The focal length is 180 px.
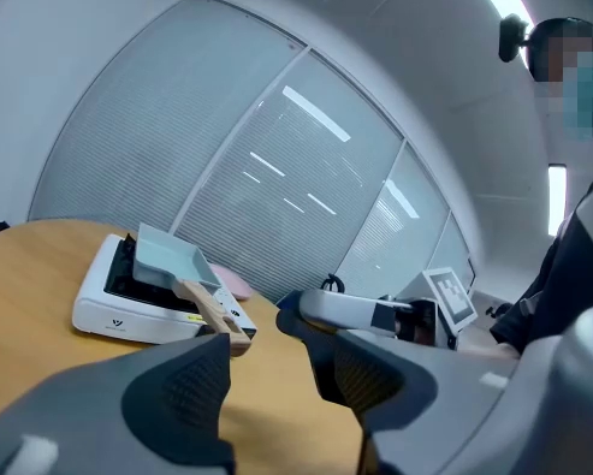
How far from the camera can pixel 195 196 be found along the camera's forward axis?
0.911 metres

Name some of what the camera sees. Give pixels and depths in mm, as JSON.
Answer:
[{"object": "pan", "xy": [171, 260], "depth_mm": 360}]

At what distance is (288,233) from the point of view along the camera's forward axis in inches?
44.69

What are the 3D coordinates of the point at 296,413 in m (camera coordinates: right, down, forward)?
(0.004, 0.323, 0.251)

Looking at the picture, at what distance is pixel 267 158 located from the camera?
3.393 ft

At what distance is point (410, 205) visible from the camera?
153.4cm

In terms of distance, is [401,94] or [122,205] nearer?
[122,205]

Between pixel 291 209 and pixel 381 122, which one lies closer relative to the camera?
pixel 291 209

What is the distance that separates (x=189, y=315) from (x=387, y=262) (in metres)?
1.583

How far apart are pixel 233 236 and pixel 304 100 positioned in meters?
1.013

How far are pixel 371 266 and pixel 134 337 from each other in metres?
1.505

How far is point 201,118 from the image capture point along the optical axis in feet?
2.843

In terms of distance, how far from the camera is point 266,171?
3.419ft

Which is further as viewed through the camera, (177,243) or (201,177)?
(201,177)

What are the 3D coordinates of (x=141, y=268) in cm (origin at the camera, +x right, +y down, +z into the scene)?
(-22.9, 4.4, 21.4)

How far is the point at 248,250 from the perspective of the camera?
3.469 ft

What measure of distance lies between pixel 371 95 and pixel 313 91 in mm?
547

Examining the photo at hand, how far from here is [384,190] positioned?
1.384 meters
